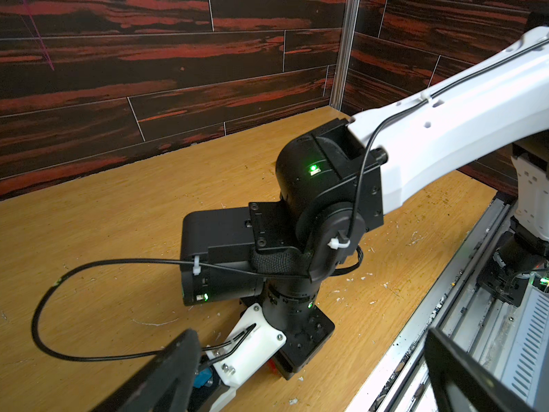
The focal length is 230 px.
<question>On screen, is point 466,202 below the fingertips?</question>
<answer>No</answer>
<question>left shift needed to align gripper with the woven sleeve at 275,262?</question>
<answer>Yes</answer>
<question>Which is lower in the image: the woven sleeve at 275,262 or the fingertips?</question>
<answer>The fingertips</answer>
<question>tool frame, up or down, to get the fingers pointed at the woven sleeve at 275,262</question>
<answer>down</answer>
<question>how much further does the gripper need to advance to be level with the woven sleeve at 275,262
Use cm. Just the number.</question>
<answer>7.4</answer>
